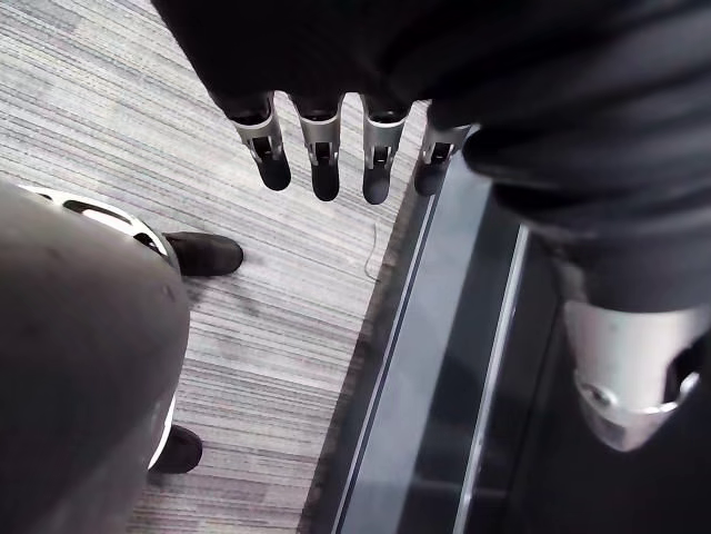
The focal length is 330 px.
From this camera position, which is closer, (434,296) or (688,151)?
(688,151)

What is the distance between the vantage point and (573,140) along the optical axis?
0.058 meters

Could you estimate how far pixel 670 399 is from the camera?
92 millimetres

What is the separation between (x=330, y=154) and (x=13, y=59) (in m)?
0.610

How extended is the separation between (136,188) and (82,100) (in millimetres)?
137

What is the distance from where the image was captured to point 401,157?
0.672 meters

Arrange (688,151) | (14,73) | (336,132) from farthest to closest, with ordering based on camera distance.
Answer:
1. (14,73)
2. (336,132)
3. (688,151)

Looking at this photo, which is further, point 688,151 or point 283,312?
point 283,312

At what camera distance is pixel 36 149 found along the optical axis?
0.466 meters

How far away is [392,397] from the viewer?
1.819 ft

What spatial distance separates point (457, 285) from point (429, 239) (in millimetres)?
96

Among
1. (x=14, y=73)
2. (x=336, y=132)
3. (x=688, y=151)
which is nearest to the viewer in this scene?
(x=688, y=151)

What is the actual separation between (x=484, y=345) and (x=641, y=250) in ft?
1.921

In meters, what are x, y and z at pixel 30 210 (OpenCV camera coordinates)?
(-0.127, -0.025, 0.126)

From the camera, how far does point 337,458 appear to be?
2.135ft

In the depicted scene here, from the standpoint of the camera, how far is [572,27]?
0.047 m

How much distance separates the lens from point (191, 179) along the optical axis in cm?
53.9

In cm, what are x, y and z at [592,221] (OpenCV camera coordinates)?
(4.4, -1.1, 6.6)

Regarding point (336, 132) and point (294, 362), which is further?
point (294, 362)

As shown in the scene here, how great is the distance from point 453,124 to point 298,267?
0.551 meters

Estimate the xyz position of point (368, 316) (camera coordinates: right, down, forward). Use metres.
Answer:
(0.002, 0.077, 0.664)

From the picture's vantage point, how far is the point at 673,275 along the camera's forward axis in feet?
0.222

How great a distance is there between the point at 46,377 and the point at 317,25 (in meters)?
0.114
